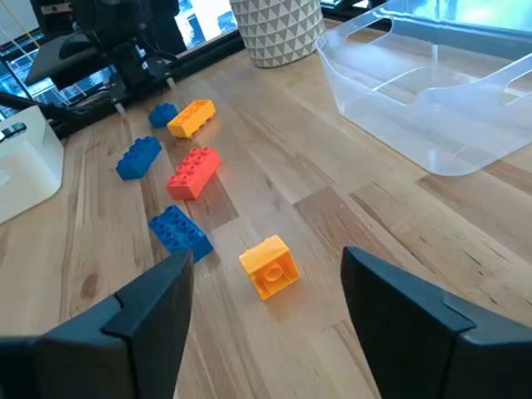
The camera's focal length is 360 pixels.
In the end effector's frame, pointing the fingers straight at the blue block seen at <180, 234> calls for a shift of 60 millimetres to the left and 82 millimetres down.
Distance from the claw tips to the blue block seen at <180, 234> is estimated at 212 millimetres.
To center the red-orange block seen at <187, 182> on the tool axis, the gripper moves 61 millimetres to the left and 59 millimetres down.
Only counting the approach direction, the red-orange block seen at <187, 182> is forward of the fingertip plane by 258 millimetres.
